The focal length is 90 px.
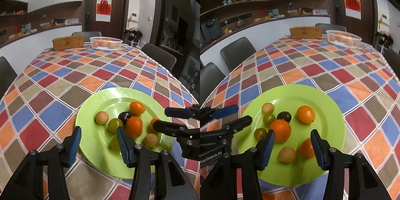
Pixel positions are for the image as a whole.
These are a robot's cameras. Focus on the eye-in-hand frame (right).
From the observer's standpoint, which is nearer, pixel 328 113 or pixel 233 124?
pixel 233 124

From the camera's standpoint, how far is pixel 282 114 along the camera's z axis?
0.575 feet

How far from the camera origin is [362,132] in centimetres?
16.2

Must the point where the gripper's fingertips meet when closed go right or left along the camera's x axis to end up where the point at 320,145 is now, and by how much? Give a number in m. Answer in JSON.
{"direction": "right", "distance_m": 0.030}

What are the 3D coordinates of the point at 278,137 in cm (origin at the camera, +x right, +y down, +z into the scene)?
(-3.5, 6.3, 14.4)

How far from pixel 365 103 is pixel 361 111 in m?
0.035

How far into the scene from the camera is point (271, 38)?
4.091ft

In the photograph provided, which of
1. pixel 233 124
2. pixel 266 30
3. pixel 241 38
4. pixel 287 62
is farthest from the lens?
pixel 266 30

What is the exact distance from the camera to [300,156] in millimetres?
142

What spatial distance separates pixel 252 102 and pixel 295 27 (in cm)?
74.4

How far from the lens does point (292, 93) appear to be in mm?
227

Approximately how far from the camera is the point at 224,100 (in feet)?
0.874

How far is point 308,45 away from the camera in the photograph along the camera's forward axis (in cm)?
51.0

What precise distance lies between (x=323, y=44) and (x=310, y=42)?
0.327ft

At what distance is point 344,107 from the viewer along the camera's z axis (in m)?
0.206

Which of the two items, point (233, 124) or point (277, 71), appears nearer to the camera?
point (233, 124)

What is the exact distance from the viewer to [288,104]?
0.217 m

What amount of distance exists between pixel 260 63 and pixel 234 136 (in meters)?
0.351

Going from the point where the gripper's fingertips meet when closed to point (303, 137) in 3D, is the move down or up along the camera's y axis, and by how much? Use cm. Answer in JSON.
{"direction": "down", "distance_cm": 2.5}

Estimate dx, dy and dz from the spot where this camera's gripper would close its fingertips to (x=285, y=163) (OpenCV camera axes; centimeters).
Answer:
(-1.4, 6.2, 0.6)

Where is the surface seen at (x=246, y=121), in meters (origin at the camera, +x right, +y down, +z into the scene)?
(-0.083, 0.033, 0.128)

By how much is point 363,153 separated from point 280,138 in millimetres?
166

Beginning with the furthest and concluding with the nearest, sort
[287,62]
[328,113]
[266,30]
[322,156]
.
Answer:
[266,30] > [287,62] > [328,113] > [322,156]

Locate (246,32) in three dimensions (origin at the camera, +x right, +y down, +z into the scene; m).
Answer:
(-0.629, -0.847, 0.810)

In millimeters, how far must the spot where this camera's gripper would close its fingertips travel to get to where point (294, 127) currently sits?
55

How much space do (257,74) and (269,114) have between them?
0.229 meters

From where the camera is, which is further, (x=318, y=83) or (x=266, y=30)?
(x=266, y=30)
